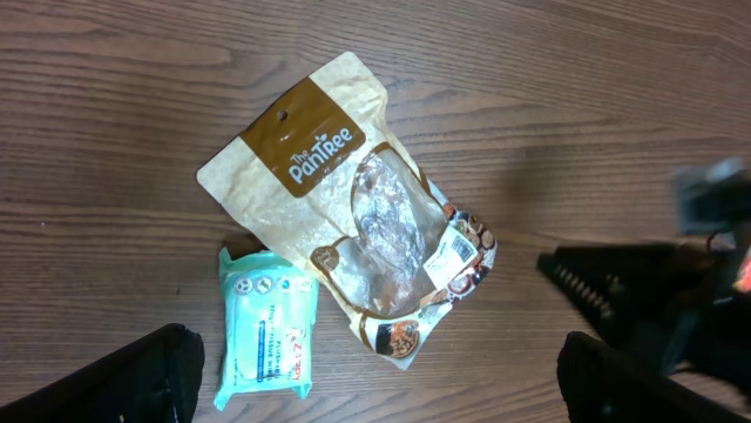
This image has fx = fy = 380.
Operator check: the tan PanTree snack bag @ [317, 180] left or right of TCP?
left

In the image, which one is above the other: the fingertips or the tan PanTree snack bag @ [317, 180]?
the tan PanTree snack bag @ [317, 180]

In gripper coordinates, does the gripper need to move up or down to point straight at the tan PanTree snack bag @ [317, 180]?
down

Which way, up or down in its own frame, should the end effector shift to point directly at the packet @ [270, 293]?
down

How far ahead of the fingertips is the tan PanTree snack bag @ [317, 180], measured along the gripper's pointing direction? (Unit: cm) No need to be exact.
20

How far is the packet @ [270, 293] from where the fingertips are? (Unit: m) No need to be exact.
0.21

